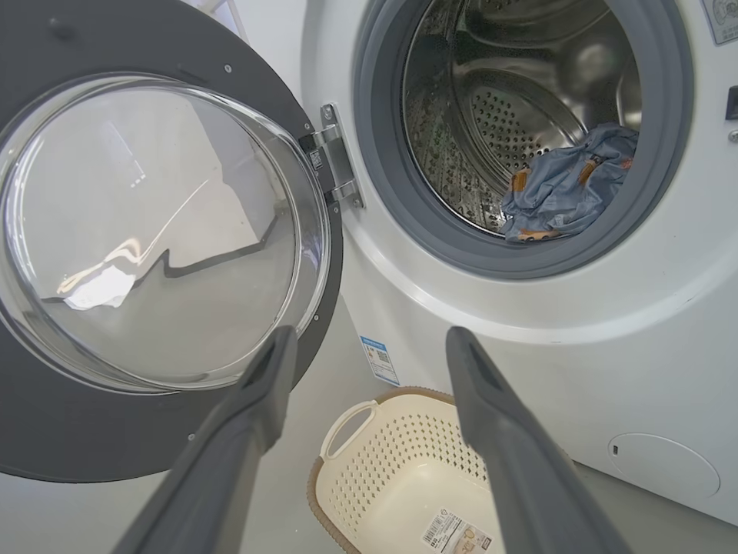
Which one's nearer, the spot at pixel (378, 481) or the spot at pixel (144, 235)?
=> spot at pixel (144, 235)
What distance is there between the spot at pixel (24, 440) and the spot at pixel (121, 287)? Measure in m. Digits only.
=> 0.129
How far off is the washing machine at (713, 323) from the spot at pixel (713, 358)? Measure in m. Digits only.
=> 0.035
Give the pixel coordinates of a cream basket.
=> (360, 470)
